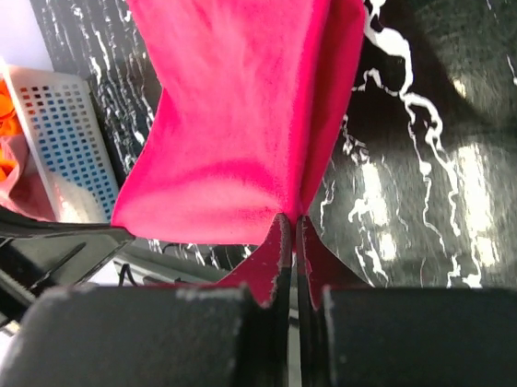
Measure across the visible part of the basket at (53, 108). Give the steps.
True span ~ 10.4 cm
Edges: (31, 151), (97, 127)
Span in the image = sqrt((97 - 31)**2 + (151 - 127)**2) = 70 px
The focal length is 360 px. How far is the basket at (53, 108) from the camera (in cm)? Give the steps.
Distance = focal length * true span / span in the image = 360 * 10.4 / 70 = 53.5 cm
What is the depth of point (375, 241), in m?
0.241
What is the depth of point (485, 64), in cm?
16.3
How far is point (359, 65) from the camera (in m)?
0.211
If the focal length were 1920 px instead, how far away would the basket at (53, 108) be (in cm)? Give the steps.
Distance = focal length * true span / span in the image = 1920 * 10.4 / 70 = 285.3 cm
